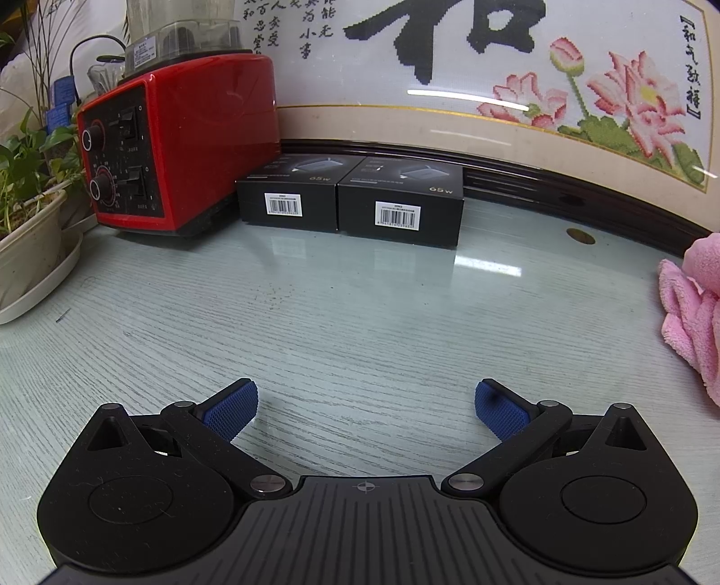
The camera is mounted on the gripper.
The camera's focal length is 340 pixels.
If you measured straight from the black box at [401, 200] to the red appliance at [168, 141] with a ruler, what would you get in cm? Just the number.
19.4

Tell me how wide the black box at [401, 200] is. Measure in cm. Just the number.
10.1

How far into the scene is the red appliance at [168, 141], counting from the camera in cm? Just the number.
20.7

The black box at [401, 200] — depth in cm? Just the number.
25.5

